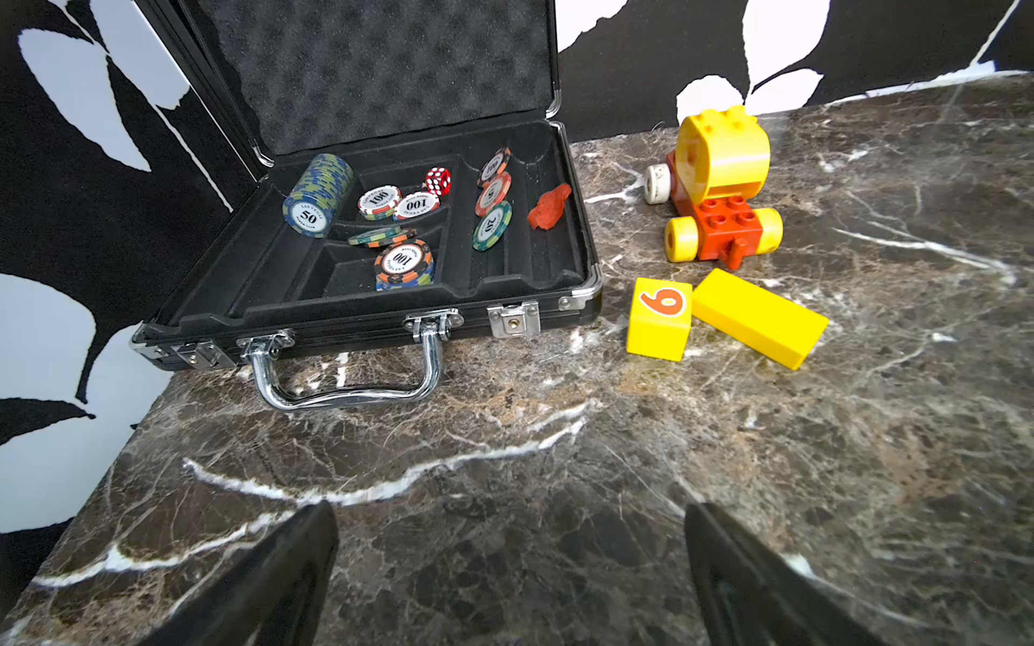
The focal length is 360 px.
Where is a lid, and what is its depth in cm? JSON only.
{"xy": [335, 72], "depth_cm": 31.3}
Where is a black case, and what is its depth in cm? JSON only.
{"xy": [407, 86], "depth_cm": 31.7}
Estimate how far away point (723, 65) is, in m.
0.336
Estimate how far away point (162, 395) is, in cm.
23.7
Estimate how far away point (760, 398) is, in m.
0.174
